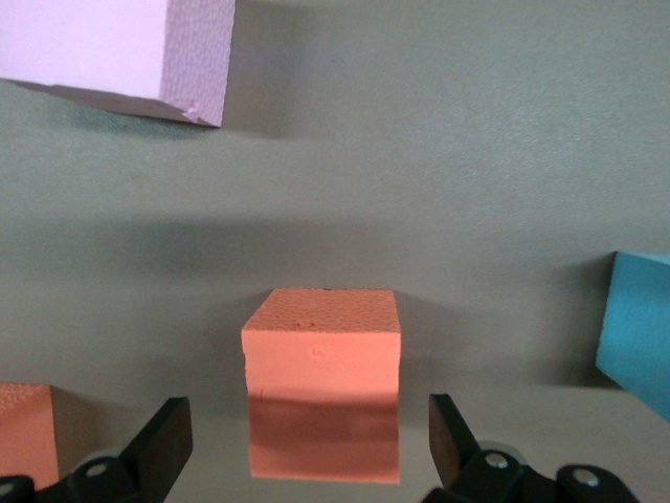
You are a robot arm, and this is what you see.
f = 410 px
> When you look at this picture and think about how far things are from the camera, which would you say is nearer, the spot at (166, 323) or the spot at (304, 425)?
spot at (304, 425)
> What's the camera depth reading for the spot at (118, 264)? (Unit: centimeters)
21.1
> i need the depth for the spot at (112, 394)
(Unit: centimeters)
22.2
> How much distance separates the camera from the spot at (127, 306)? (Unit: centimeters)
21.4
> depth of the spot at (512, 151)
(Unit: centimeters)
18.8
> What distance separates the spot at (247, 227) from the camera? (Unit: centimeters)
20.3
